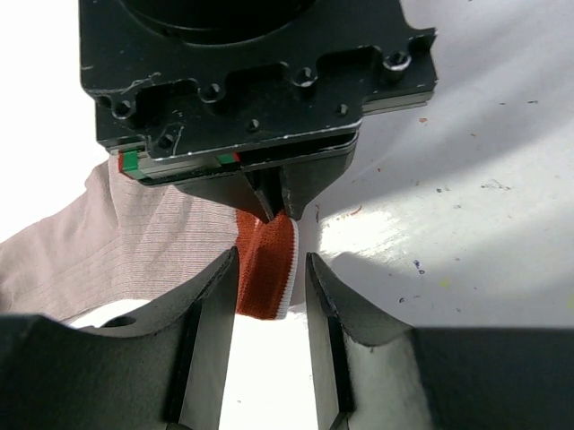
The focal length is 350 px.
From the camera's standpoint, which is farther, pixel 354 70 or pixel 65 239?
pixel 65 239

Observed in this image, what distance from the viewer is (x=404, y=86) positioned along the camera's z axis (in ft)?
0.258

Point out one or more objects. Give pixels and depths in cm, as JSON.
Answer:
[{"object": "hanging cuff", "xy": [265, 270], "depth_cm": 15.9}]

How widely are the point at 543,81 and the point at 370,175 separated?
7.3 cm

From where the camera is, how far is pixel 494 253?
13.5 centimetres

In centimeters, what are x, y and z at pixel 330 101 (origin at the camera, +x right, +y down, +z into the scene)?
(1.0, -2.6, 8.0)

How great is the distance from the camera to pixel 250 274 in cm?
16.1

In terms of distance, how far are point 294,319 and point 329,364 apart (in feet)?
0.355

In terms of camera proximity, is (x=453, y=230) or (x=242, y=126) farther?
(x=453, y=230)

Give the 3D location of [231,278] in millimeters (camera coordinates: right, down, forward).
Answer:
(-20, 23, 130)

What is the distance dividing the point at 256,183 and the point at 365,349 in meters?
0.073

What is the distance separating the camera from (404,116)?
0.507 feet

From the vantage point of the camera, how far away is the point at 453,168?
5.67 inches

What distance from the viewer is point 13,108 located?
30.9 cm

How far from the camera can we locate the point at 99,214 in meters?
0.245

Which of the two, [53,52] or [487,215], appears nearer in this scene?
[487,215]

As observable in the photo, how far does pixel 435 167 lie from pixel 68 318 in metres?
0.262

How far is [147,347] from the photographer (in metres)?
0.054
